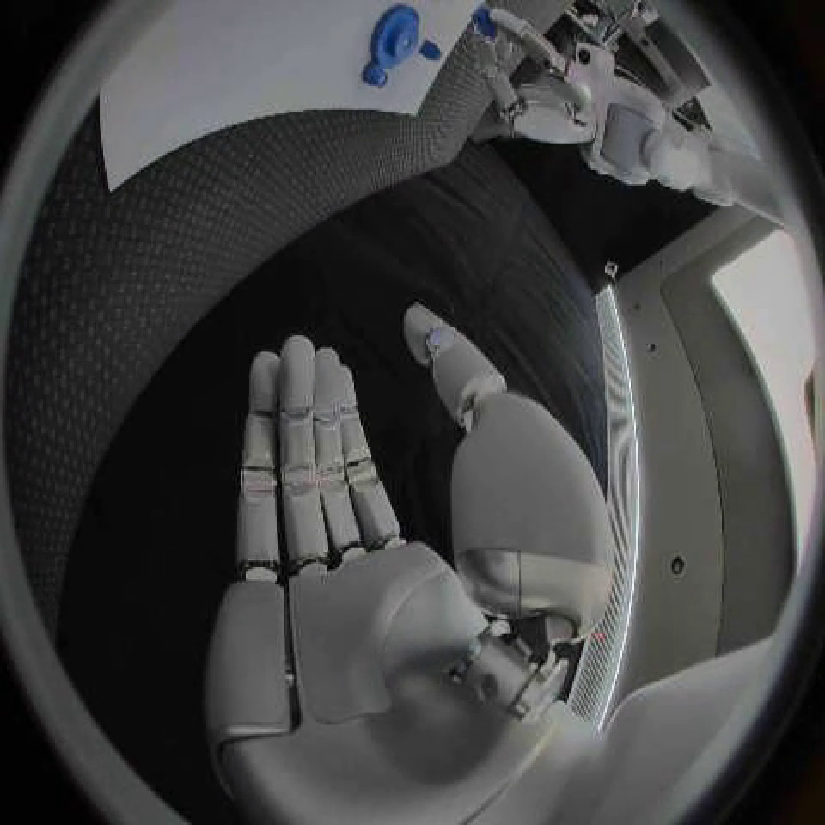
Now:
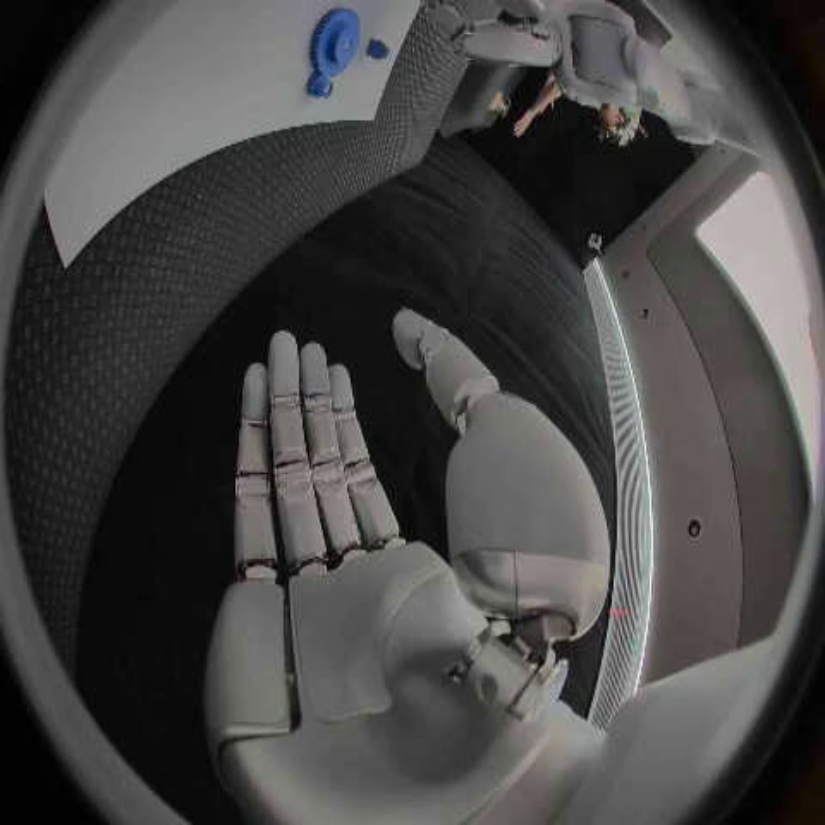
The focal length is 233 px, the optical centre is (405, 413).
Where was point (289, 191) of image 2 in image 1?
[330, 169]
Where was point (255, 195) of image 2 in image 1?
[300, 166]
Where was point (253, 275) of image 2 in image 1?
[285, 243]
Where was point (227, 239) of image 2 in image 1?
[268, 203]
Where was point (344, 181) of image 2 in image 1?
[379, 169]
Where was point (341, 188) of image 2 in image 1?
[375, 175]
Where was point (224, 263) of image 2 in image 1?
[261, 226]
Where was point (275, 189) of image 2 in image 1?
[318, 165]
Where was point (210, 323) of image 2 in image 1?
[239, 282]
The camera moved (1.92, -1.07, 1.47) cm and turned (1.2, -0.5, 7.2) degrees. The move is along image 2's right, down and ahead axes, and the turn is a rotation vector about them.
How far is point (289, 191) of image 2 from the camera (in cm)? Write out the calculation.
Same point in image 1: (330, 169)
Lens distortion: too large to triangulate
Depth ≈ 21.3 cm
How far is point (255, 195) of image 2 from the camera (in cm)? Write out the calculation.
Same point in image 1: (300, 166)
Lens distortion: too large to triangulate
Depth ≈ 16.8 cm
